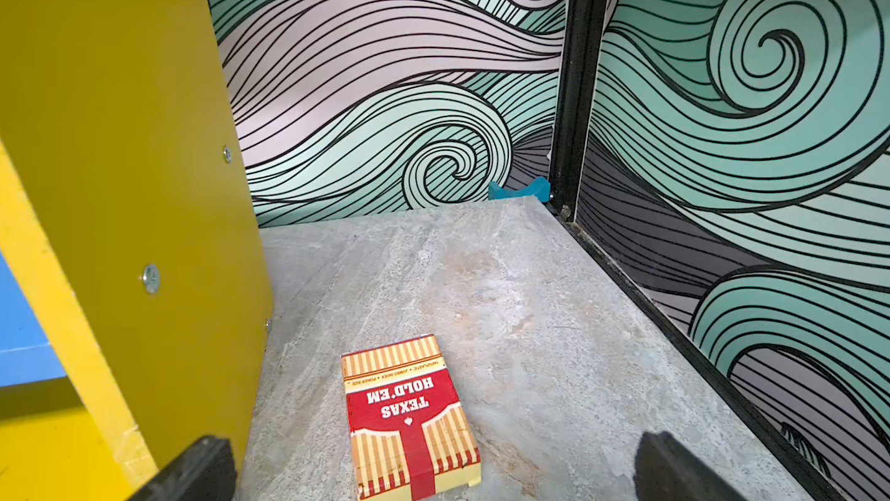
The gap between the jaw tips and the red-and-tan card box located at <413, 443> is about 6in.
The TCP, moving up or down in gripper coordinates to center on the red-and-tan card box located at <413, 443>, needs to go 5in down.
